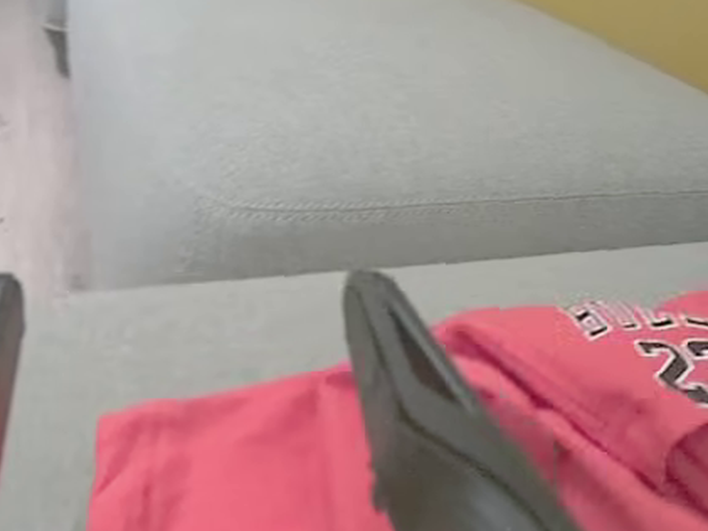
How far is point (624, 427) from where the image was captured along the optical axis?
235 mm

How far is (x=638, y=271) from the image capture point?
45.1cm

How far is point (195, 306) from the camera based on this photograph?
14.50 inches

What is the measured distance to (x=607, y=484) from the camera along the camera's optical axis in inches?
8.85

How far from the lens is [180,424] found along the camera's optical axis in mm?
235

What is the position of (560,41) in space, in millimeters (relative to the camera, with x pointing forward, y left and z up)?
(894, -207, 232)

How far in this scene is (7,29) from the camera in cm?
192.8

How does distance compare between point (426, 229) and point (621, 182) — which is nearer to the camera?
point (426, 229)

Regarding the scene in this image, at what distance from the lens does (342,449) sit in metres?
0.218

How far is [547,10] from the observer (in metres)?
1.138

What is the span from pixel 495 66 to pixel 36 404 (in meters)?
0.567

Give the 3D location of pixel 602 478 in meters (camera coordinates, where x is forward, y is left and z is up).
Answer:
(0.226, -0.061, -0.053)

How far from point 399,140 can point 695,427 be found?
1.369 ft

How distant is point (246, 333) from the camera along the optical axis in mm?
352

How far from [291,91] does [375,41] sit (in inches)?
6.11

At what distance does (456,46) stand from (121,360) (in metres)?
0.558

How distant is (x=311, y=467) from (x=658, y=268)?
29.2 cm

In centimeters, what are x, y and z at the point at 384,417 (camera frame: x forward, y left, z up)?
(9.0, -0.3, -1.6)

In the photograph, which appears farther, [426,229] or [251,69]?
[251,69]

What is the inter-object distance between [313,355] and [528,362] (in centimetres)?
10.3
